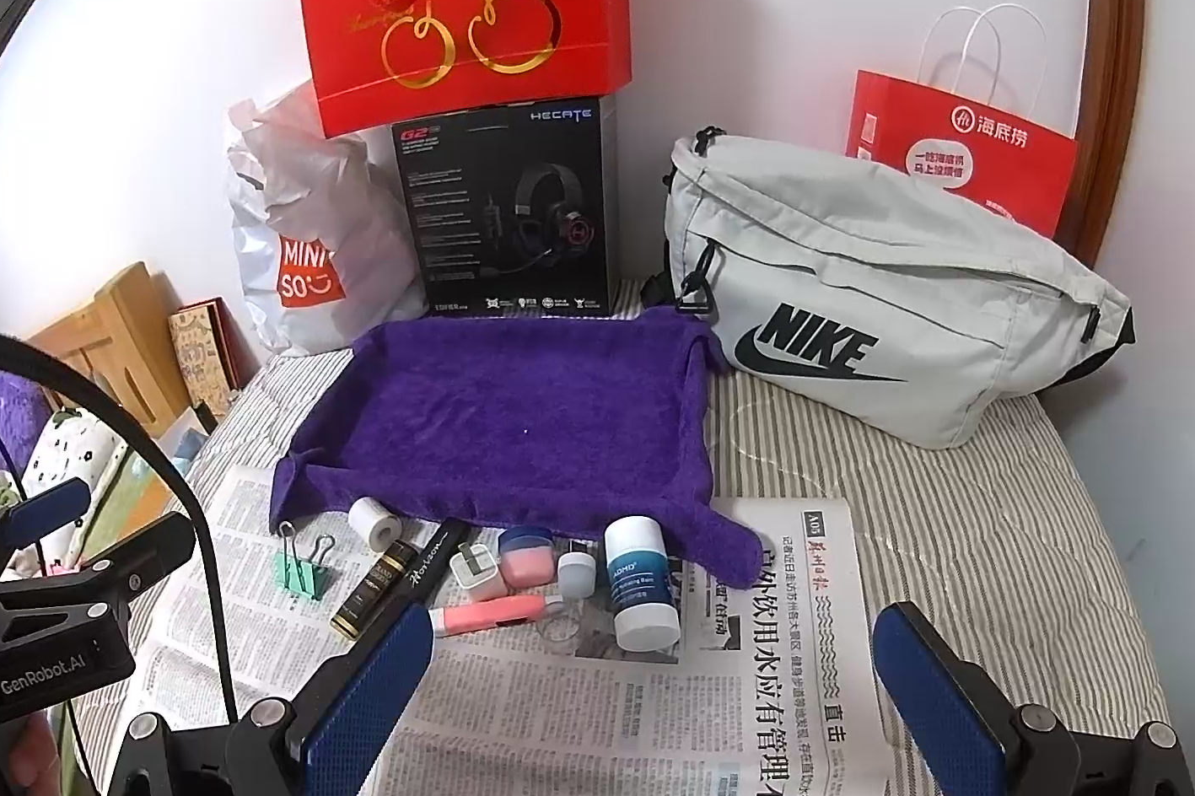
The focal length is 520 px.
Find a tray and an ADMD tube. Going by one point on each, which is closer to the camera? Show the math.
Tray: pixel (517, 412), depth ~ 42.0 cm
ADMD tube: pixel (641, 585), depth ~ 27.7 cm
Compare the depths: 27.7 < 42.0
Closer to the camera: ADMD tube
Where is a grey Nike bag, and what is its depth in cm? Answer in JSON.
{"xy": [880, 294], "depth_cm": 34.6}
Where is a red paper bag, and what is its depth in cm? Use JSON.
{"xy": [972, 151], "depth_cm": 35.5}
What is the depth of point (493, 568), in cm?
29.3
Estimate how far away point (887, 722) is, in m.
0.241
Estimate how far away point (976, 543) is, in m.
0.329
